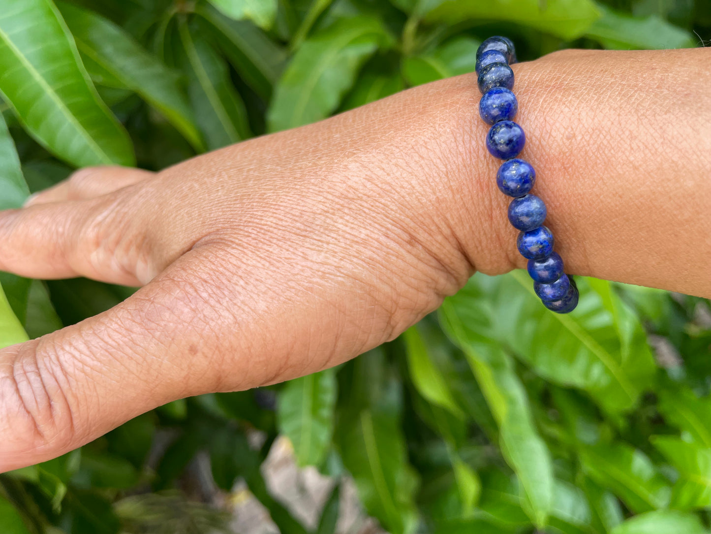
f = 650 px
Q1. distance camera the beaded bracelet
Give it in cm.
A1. It's about 14.6 centimeters away.

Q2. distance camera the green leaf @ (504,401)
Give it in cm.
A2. It's about 21.7 centimeters away.

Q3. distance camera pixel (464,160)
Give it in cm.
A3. It's about 15.7 centimeters away.

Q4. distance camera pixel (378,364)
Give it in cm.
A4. It's about 28.5 centimeters away.

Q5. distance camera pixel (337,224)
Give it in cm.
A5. It's about 15.4 centimeters away.

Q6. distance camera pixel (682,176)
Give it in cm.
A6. It's about 13.7 centimeters away.

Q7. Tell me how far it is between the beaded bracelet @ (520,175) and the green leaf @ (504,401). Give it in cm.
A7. The distance is about 9.8 centimeters.

